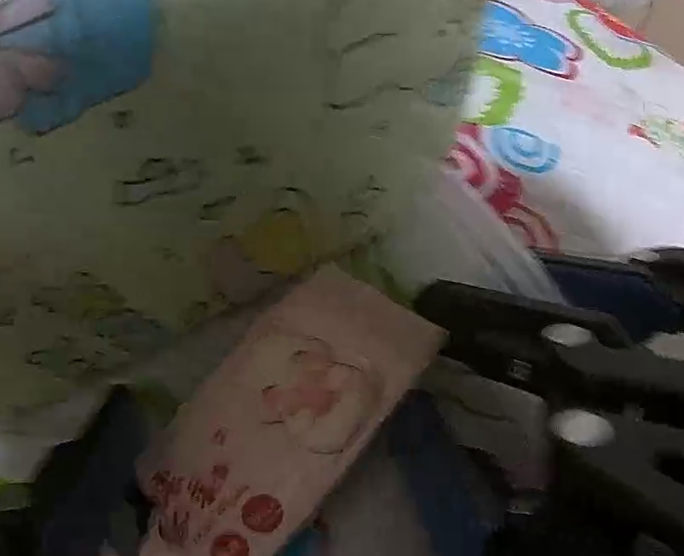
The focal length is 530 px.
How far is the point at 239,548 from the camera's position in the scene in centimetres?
9.6

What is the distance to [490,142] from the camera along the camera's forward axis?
192 millimetres

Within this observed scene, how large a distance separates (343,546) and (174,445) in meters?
0.04

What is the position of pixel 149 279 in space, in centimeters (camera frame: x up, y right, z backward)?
(0.0, -3.8, -10.0)

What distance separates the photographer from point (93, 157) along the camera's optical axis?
0.228 ft

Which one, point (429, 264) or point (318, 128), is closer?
point (318, 128)

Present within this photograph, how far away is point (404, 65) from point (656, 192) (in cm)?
14.9

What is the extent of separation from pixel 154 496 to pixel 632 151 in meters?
0.22

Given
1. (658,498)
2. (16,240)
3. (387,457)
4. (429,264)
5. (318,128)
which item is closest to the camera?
(658,498)

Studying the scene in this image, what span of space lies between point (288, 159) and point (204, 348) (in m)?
0.06

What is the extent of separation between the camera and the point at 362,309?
12.7 centimetres

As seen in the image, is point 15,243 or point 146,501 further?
point 146,501

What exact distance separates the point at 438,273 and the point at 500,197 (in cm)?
5.2

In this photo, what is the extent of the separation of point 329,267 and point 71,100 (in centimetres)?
8.6

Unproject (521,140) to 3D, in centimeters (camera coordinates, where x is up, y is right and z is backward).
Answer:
(5.3, 7.3, -19.5)

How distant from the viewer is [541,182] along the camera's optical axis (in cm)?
18.2

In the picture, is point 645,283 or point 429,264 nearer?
point 645,283

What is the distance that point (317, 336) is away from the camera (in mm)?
124

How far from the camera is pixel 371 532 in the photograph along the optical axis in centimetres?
11.0

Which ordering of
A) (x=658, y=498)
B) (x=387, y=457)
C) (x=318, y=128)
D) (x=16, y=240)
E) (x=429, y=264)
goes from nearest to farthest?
1. (x=658, y=498)
2. (x=16, y=240)
3. (x=318, y=128)
4. (x=387, y=457)
5. (x=429, y=264)

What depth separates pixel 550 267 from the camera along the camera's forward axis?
0.12 m

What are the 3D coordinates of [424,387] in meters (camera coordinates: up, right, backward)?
(-0.028, 0.022, -0.132)

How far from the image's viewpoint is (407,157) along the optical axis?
127 mm
